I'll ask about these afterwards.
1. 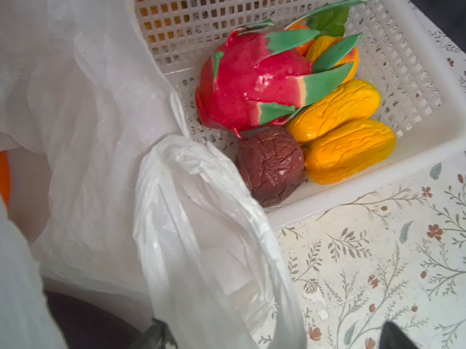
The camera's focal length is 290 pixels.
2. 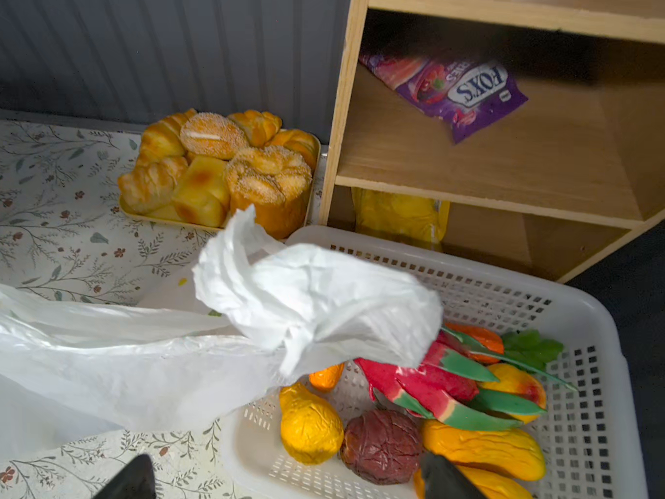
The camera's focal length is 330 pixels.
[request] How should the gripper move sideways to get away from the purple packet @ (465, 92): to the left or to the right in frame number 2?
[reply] left
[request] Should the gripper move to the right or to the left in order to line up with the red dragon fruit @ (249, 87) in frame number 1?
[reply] left
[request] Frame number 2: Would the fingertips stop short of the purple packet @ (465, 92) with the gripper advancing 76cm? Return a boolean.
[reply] False
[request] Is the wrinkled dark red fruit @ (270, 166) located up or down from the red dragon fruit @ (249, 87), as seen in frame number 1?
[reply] down
